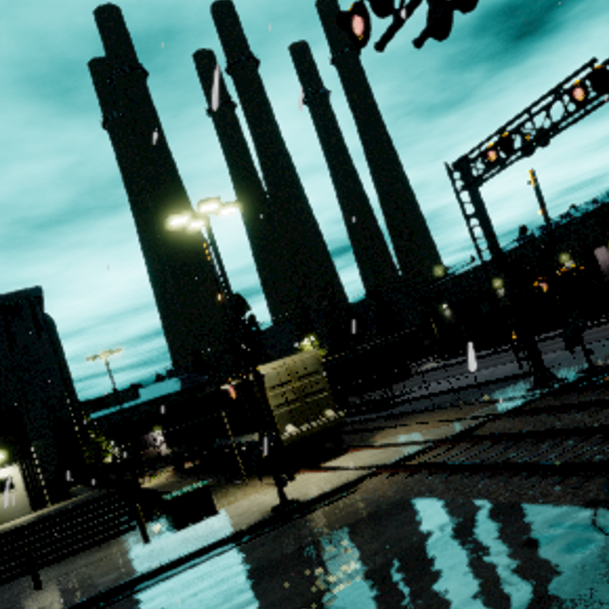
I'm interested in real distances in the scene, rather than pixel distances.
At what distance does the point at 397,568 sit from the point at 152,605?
6.20 metres

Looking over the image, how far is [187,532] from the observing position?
2043cm

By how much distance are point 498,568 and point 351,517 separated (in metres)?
6.74

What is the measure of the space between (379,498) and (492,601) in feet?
27.7

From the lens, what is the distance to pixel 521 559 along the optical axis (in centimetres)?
911

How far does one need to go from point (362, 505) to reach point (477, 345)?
51.6 metres

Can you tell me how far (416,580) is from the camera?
9888 millimetres

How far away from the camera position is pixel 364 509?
16.0 meters

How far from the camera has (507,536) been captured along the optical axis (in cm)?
1027

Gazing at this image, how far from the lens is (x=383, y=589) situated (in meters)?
10.1

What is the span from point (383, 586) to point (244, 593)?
11.7 feet

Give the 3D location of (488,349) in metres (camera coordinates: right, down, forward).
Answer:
(18.23, 4.50, 63.99)

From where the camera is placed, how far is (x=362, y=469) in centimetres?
1999

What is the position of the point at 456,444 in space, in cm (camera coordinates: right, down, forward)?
(444, 401, 1882)

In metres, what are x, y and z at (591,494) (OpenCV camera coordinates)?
(4.71, 3.11, 10.53)

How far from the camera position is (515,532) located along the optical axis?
10.3m

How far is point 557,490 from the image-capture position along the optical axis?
37.4 feet

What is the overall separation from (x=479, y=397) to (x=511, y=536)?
19.4 metres
